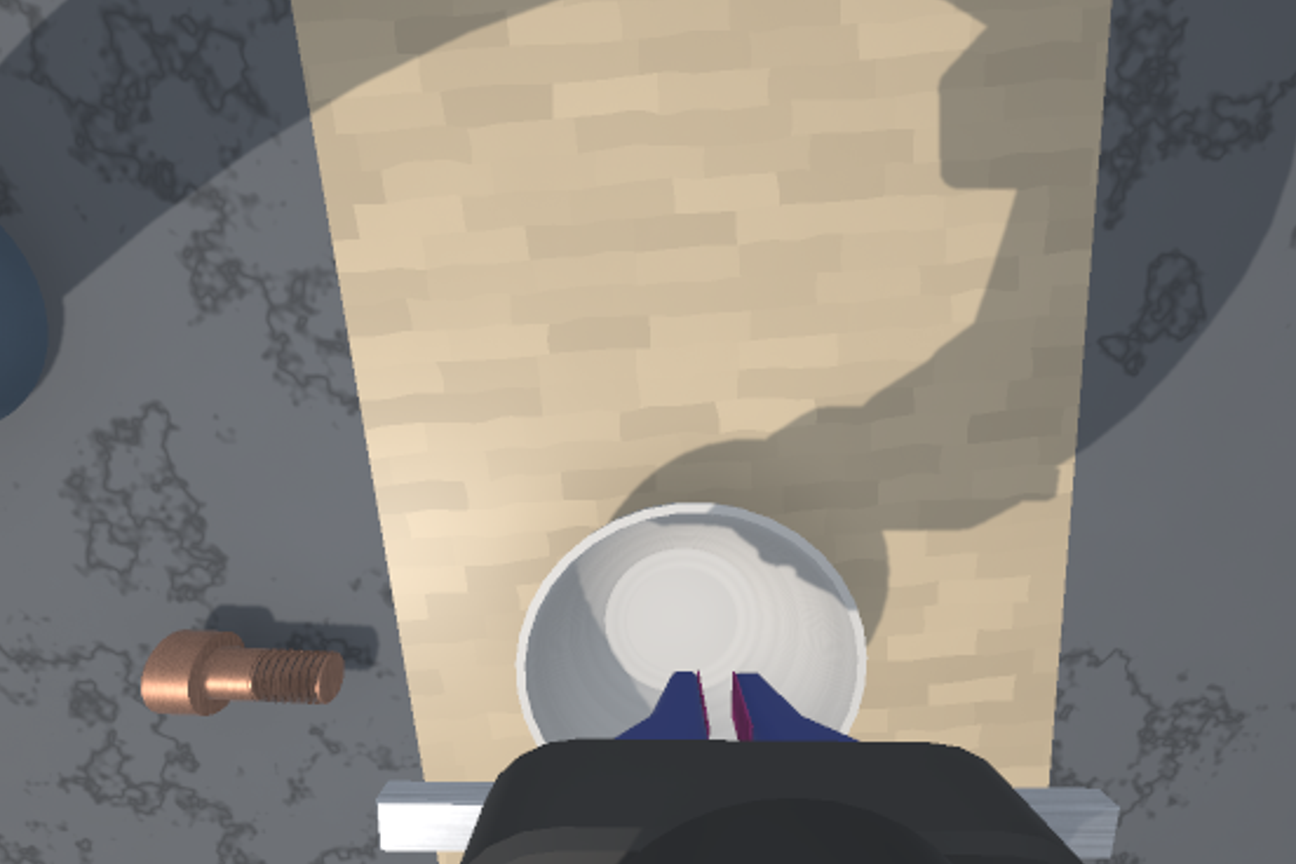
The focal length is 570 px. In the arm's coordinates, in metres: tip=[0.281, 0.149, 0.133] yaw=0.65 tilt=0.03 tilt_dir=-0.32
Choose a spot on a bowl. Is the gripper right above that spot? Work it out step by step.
Bowl: pixel (686, 621)
Where the gripper would land: (688, 588)
Offset right in the image ≈ 0.000 m
Offset up in the image ≈ -0.014 m
Image right, in the arm's axes = (cos(yaw), sin(yaw)) = (cos(0.65), sin(0.65)) = (0.796, 0.605)
Image up, in the arm's axes = (-sin(yaw), cos(yaw)) = (-0.605, 0.796)
Move = offset right × image right + offset up × image up = 0.000 × (0.796, 0.605) + (-0.014) × (-0.605, 0.796) = (0.008, -0.011) m
Target = tip + move = (0.281, 0.149) + (0.008, -0.011) = (0.289, 0.138) m
Distance to move = √(0.008² + (-0.011)²) = 0.014 m
Lined up (within 0.02 m)? 0.014 < 0.02, so yes
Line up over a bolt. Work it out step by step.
Bolt: pixel (228, 672)
Where the gripper would land: (688, 588)
Offset right in the image ≈ -0.171 m
Offset up in the image ≈ -0.025 m
Image right, in the arm's axes = (cos(yaw), sin(yaw)) = (cos(0.65), sin(0.65)) = (0.796, 0.605)
Image up, in the arm's axes = (-sin(yaw), cos(yaw)) = (-0.605, 0.796)
Move = offset right × image right + offset up × image up = -0.171 × (0.796, 0.605) + (-0.025) × (-0.605, 0.796) = (-0.121, -0.123) m
Target = tip + move = (0.281, 0.149) + (-0.121, -0.123) = (0.160, 0.026) m
Distance to move = √((-0.121)² + (-0.123)²) = 0.173 m
Lined up before the move (within 0.02 m)? 0.173 ≥ 0.02, so no
